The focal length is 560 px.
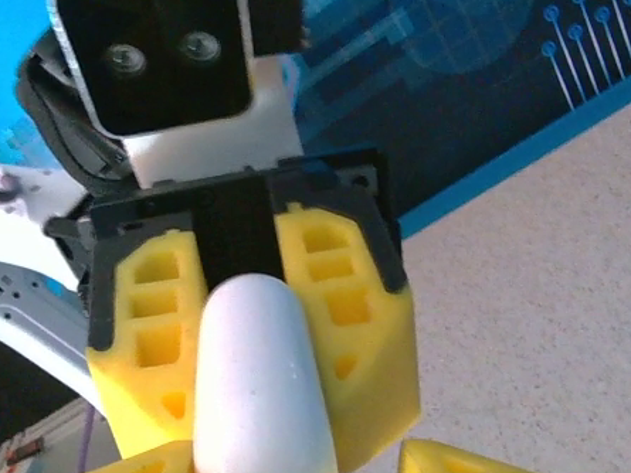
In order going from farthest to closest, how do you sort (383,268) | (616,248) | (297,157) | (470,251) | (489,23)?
(489,23), (470,251), (616,248), (297,157), (383,268)

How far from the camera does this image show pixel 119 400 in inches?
4.11

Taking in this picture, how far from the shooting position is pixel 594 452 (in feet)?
1.341

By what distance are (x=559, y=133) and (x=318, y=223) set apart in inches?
27.90

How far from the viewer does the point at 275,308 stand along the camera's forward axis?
3.93 inches

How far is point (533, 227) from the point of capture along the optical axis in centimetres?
63.3

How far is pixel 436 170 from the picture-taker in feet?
2.618

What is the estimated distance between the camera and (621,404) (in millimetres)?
426

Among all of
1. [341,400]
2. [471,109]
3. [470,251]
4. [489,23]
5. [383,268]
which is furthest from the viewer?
[471,109]

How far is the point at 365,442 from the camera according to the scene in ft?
0.337

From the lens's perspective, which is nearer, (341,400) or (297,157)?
(341,400)

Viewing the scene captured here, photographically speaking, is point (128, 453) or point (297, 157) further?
point (297, 157)

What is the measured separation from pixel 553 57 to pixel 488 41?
9.5 centimetres

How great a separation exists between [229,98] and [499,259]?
1.753 ft

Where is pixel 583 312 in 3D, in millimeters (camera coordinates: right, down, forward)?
(244, 70, 509)

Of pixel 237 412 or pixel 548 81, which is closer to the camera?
pixel 237 412

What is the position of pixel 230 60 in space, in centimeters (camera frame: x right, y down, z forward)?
(-2.1, -4.3, 13.6)

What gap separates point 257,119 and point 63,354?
35.1 cm

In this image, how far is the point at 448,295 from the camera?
0.624m

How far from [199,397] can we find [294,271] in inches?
1.82

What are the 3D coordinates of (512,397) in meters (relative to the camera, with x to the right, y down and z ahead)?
(0.172, 0.141, 0.482)

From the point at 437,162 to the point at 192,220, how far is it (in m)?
0.673

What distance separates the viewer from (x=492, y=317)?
563 millimetres
